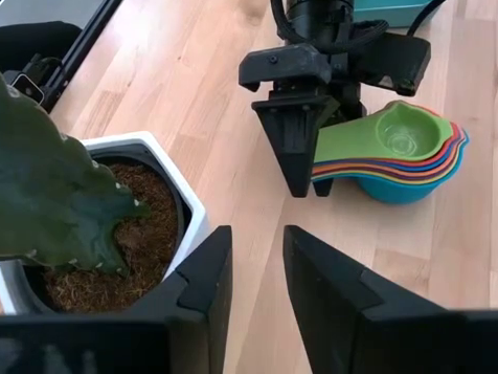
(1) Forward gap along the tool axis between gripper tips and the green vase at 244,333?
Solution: Not in frame
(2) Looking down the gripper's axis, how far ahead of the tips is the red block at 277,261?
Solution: Not found
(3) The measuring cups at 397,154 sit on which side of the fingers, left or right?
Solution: Right
